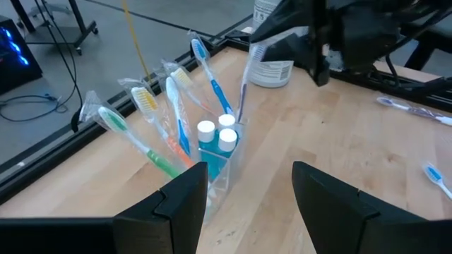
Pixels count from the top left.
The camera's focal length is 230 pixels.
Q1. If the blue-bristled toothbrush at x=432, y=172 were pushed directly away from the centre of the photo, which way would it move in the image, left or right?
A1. Right

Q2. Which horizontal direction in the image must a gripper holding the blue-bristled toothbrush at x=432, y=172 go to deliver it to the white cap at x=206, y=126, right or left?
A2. Left

